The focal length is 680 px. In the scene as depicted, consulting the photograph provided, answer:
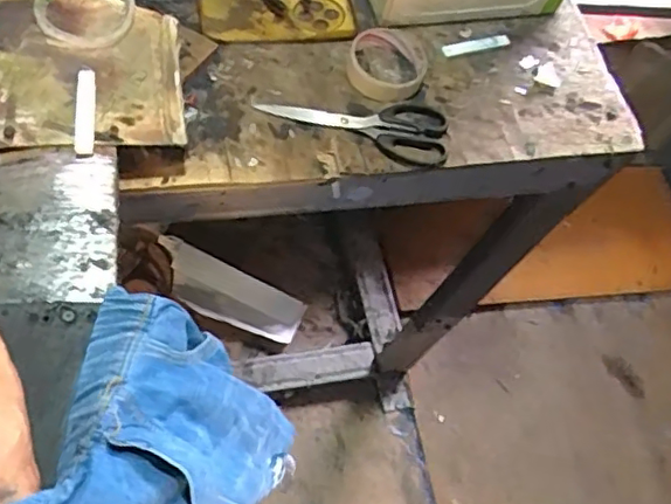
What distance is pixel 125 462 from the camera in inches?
15.09

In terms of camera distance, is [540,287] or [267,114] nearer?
[267,114]

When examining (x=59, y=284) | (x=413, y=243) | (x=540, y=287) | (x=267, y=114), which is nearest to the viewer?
(x=59, y=284)

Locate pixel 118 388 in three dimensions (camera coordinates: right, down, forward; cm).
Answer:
(-13.4, 8.4, 41.5)

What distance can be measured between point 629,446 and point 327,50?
3.861 ft

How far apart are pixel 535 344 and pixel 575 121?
0.89m

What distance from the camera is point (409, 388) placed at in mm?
1441

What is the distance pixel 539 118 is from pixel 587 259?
972 millimetres

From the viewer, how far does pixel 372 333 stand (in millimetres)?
1436

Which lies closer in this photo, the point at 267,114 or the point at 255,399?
the point at 255,399

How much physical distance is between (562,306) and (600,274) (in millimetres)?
123

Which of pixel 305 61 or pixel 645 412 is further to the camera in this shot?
pixel 645 412

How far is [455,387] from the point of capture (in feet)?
4.93

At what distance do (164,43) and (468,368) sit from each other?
109.9 cm

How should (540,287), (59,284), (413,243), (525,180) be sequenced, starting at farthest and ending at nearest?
(540,287) > (413,243) > (525,180) > (59,284)

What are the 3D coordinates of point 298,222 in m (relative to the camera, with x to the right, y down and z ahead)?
(-0.079, -0.062, 1.453)

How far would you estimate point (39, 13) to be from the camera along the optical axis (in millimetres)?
578

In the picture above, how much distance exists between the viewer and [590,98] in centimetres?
76.2

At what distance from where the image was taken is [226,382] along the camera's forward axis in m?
0.49

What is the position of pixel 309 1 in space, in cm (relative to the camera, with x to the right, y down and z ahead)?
(-2.8, -26.5, 71.9)

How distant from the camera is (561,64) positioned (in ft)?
2.55

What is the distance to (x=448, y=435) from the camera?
55.86 inches

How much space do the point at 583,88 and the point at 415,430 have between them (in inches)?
33.43
